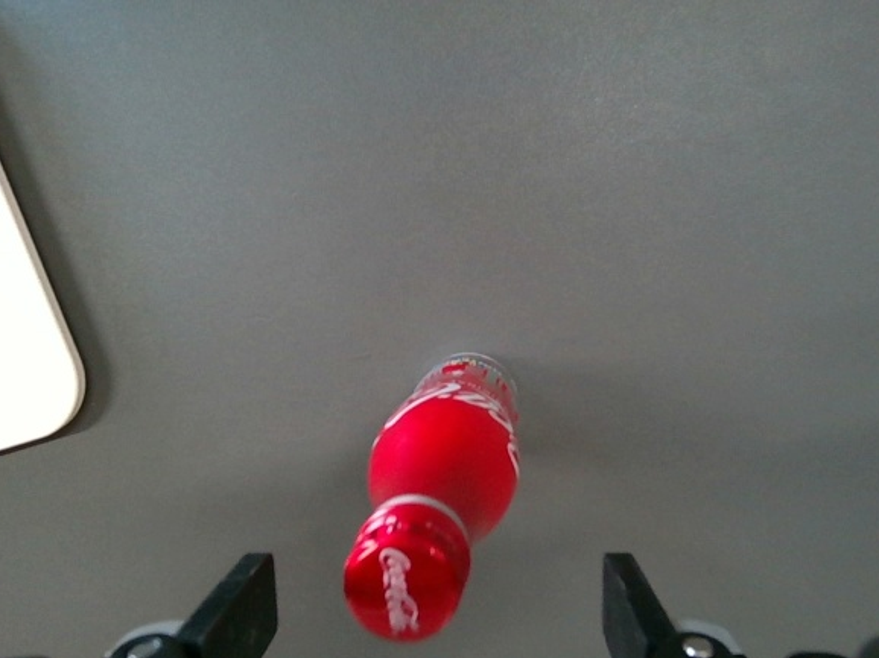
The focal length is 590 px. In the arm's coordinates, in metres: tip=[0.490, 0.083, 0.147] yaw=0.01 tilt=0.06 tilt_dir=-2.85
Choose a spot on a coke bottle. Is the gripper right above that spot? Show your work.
Coke bottle: pixel (440, 488)
Going straight down, the gripper lands at: (432, 566)
Error right in the picture ≈ 0.003 m
Error up in the picture ≈ 0.020 m
Picture right, in the arm's axes = (cos(yaw), sin(yaw)) = (cos(0.01), sin(0.01)) = (1.000, 0.010)
Picture up, in the arm's axes = (-sin(yaw), cos(yaw)) = (-0.010, 1.000)
Move = error right · picture right + error up · picture up = 0.003 · (1.000, 0.010) + 0.020 · (-0.010, 1.000) = (0.003, 0.020) m
New position = tip + move = (0.490, 0.083) + (0.003, 0.020) = (0.493, 0.103) m
Distance to move = √(0.003² + 0.020²) = 0.02022 m
Lined up (within 0.02 m)? 0.02022 ≥ 0.02, so no
